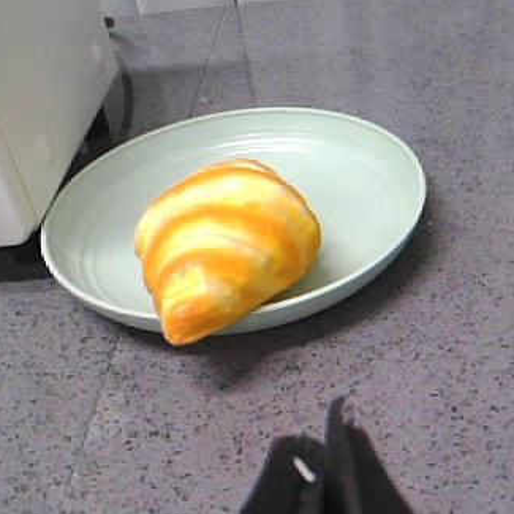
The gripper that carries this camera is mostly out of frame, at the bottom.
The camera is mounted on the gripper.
(1) Looking down the gripper's axis, how far ahead of the tips is the bread (cm)? No need to be exact. Return JSON.
Solution: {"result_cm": 20}
(2) Left or right of the gripper: the bread? Return JSON.
Solution: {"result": "left"}
